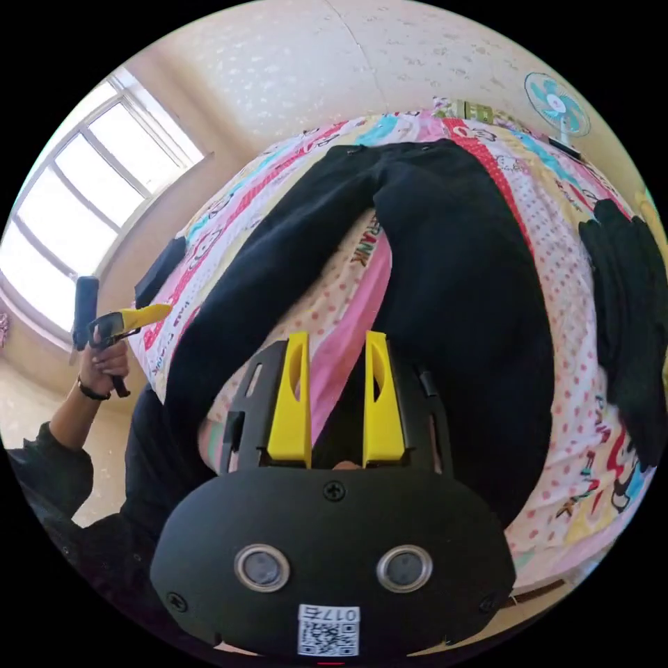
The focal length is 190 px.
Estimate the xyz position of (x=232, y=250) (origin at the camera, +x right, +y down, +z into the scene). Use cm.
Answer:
(-30.0, -26.6, 49.4)

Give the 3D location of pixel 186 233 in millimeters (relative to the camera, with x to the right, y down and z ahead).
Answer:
(-910, -659, 878)

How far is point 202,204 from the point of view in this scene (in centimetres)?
136.9

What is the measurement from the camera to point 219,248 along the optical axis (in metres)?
0.548

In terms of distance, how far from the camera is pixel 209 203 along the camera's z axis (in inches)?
38.85

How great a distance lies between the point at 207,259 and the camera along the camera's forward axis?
55.4 centimetres

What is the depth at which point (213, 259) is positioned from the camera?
1.733ft

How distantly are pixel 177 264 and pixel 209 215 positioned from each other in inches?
15.61

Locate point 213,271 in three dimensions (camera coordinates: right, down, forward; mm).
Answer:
(-360, -208, 492)

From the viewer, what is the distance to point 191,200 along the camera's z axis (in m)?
1.267

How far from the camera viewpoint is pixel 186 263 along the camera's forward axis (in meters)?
0.652

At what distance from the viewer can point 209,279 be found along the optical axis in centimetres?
48.1

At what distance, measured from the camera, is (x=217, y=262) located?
19.90 inches
